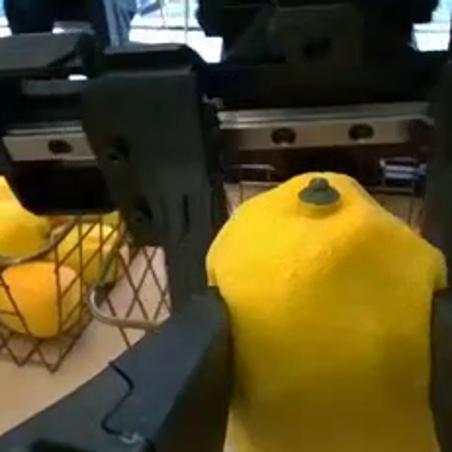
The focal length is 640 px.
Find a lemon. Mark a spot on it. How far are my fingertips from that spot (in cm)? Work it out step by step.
Where the fingertips would meet: pixel (334, 316), depth ~ 11.0 cm
Lemon: pixel (323, 271), depth ~ 9.4 cm
Ahead = object depth - fingertip depth = 9.4 - 11.0 = -1.6 cm
Right of the fingertips ~ -0.3 cm
Down from the fingertips ~ -0.9 cm
Straight-line distance = sqrt(ahead**2 + right**2 + down**2) = sqrt((-1.6)**2 + (-0.3)**2 + (-0.9)**2) = 1.9 cm
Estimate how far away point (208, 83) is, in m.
0.159
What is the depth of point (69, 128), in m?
0.158
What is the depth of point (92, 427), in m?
0.061
